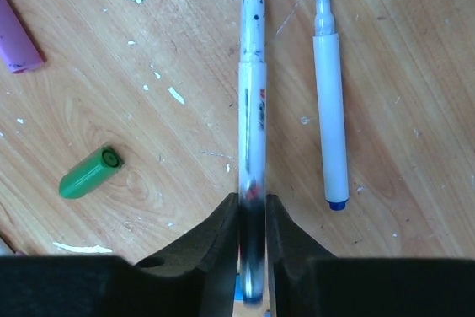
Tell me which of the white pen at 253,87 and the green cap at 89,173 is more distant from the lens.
The green cap
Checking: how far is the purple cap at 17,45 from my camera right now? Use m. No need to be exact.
0.13 m
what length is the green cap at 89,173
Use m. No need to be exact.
0.03 m
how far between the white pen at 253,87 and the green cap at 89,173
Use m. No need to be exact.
0.08 m
